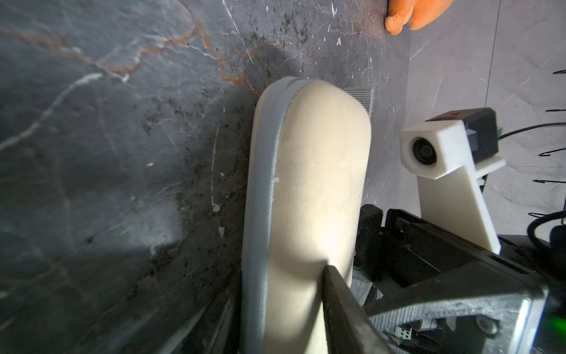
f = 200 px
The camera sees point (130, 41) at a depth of 0.064 meters.
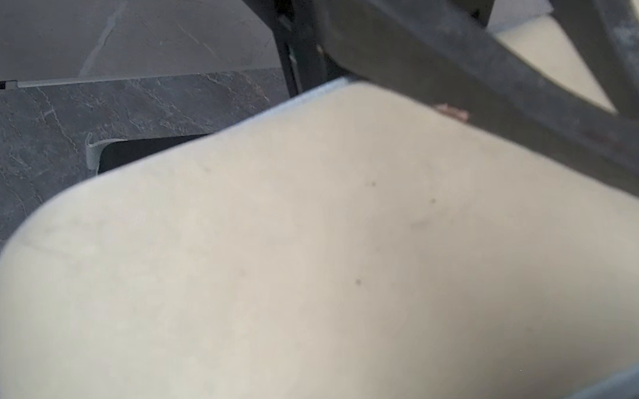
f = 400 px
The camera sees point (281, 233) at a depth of 0.081 meters.
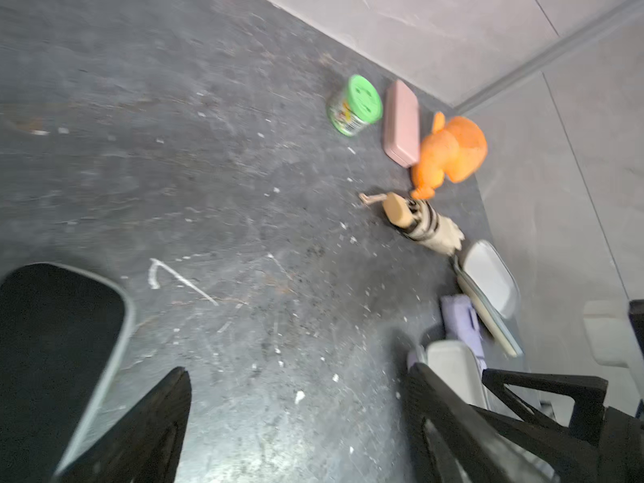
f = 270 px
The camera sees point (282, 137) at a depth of 0.354 meters.
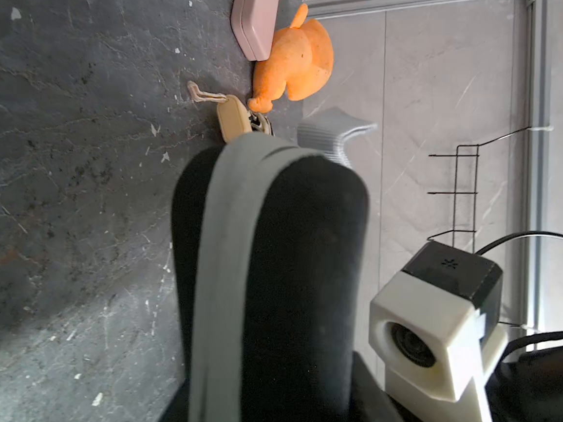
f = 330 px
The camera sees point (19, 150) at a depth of 0.163 meters.
